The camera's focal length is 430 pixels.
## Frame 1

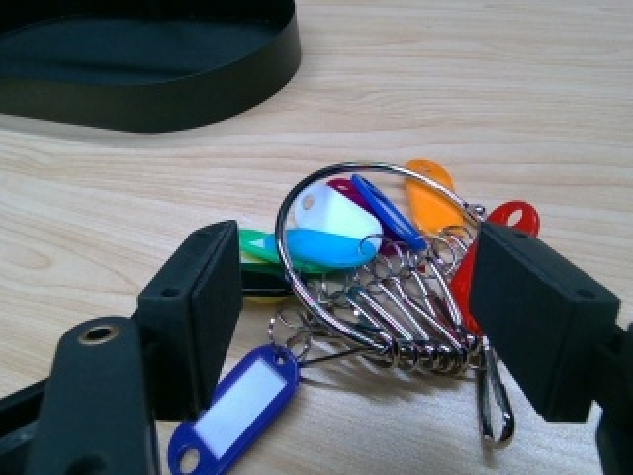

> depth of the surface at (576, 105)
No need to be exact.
The depth is 22 cm.
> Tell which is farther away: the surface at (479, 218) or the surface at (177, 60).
The surface at (177, 60) is further away.
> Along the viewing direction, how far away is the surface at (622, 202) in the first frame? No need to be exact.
About 17 cm from the camera.
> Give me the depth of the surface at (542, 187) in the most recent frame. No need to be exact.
Roughly 18 cm from the viewpoint.
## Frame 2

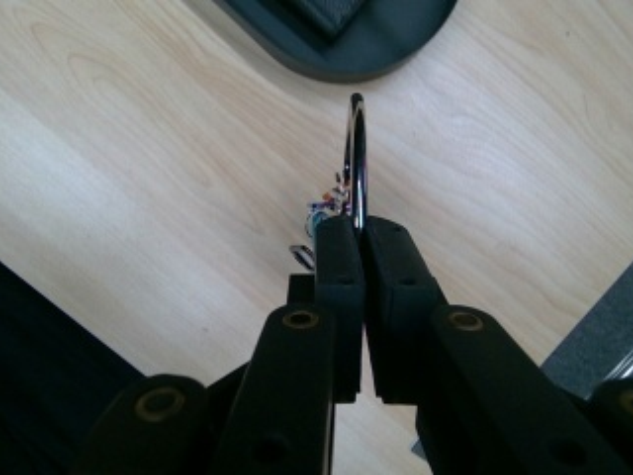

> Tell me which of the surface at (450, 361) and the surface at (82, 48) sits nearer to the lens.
The surface at (450, 361), I think.
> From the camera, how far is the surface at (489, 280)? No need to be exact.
Estimated at 32 cm.
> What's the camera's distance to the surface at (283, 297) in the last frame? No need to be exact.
Maybe 31 cm.
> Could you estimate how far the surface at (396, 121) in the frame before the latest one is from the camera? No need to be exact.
That's 23 cm.
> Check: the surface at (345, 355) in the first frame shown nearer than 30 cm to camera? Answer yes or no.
Yes
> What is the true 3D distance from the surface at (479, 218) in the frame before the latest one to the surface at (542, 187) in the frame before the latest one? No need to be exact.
Straight line: 4 cm.
